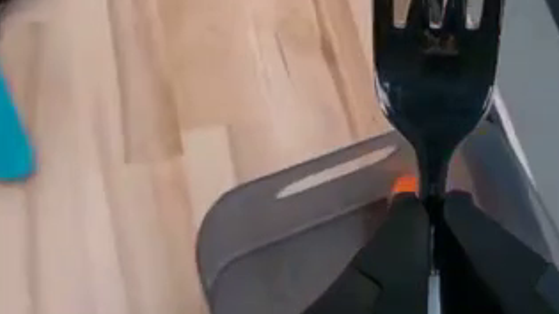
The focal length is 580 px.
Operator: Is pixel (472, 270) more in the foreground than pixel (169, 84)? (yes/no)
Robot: yes
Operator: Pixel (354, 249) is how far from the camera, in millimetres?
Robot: 293
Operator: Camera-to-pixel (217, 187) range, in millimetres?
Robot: 293
